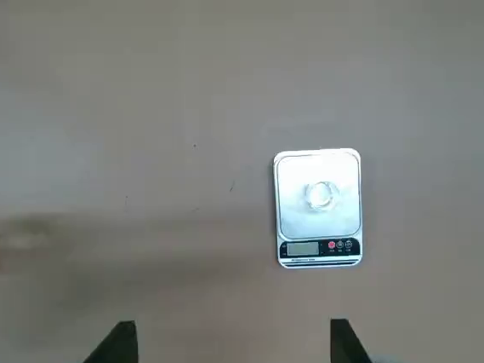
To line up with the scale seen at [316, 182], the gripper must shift right.
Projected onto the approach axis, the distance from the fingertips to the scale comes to 40.2 cm.
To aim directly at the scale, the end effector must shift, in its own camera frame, up.
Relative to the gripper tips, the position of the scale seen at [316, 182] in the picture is higher.
